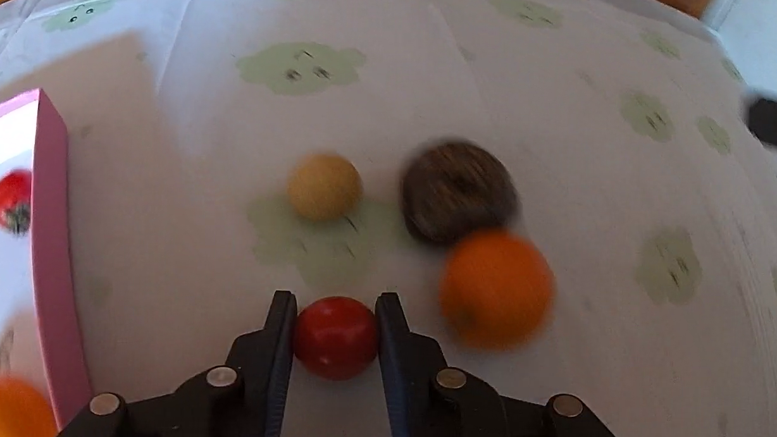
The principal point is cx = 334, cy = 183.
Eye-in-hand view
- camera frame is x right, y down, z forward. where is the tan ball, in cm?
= (-0.3, -0.5, 13.8)
